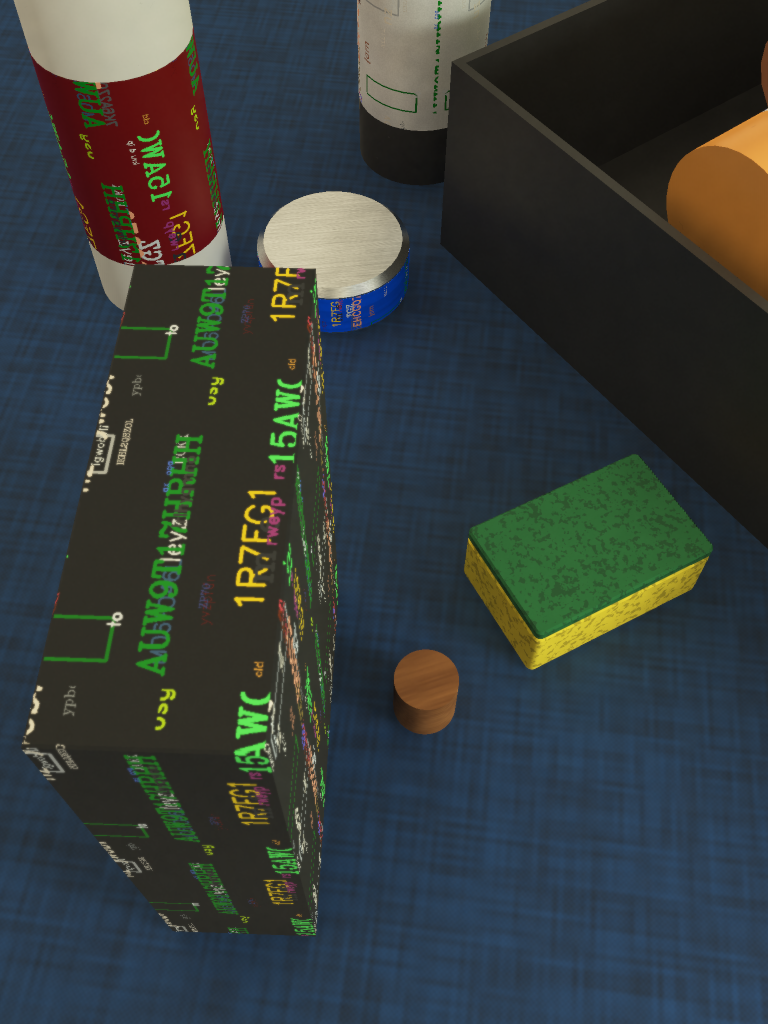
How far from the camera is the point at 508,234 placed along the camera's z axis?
1.813 feet

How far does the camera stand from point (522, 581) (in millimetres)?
448

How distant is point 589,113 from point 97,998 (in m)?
0.526

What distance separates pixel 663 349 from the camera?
492 mm

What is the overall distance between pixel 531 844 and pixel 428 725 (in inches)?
2.52

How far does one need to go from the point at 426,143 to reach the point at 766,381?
0.280 meters

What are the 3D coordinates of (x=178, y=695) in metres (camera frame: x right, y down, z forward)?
(-0.048, 0.043, 0.240)

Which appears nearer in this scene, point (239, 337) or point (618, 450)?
point (239, 337)

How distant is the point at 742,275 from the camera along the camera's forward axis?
0.459m

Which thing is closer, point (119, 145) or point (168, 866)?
point (168, 866)

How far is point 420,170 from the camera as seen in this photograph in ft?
2.091

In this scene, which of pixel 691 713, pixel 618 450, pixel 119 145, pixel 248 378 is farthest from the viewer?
pixel 618 450

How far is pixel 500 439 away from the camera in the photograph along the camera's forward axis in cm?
53.8

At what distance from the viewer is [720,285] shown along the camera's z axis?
0.438 meters

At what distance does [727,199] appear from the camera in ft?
1.451

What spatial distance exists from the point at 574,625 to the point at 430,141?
0.328 meters

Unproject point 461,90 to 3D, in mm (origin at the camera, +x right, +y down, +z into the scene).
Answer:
(39, -214, 523)

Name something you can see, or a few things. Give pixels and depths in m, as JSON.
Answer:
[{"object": "can", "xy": [342, 255], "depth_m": 0.563}, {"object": "sponge", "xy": [584, 559], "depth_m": 0.455}]
